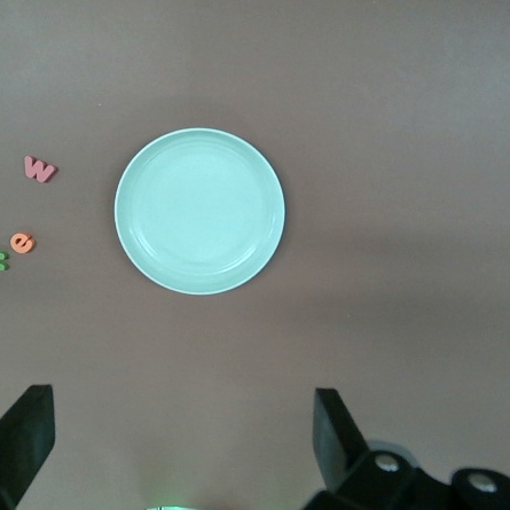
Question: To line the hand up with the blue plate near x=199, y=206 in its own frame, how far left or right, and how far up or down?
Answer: Left 0.6cm, then up 5.2cm.

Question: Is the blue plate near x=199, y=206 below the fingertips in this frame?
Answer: No.

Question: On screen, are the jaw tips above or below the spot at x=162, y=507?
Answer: Above.

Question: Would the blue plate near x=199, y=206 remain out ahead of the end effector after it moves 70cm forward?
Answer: No.

